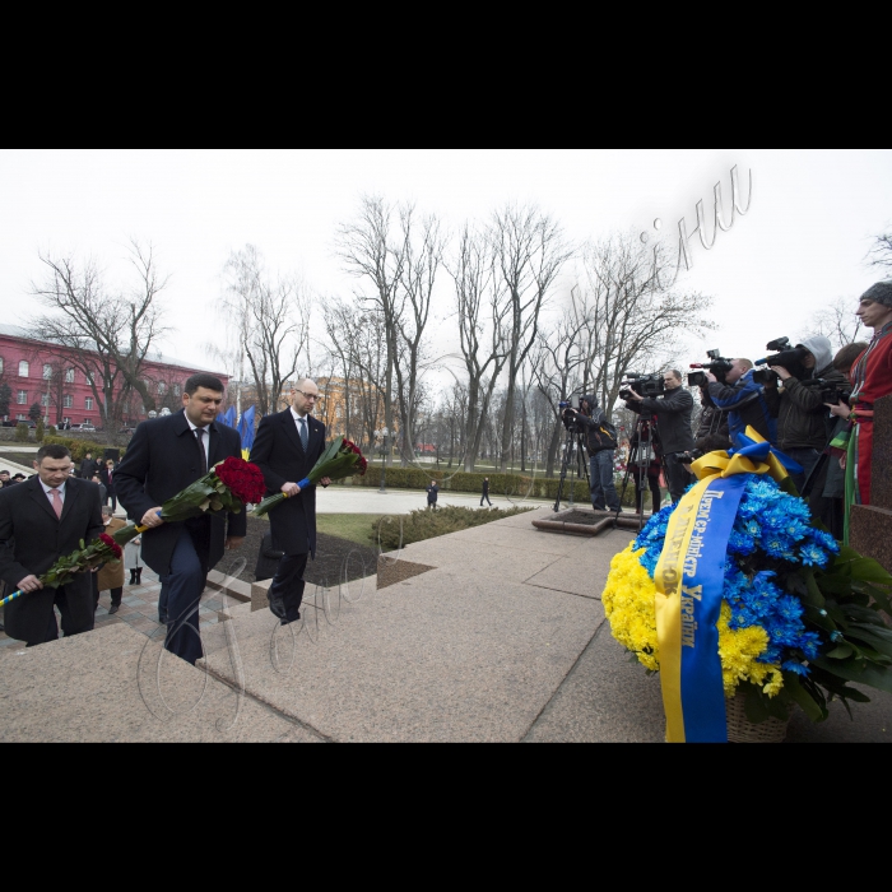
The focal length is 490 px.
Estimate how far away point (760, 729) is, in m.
1.69
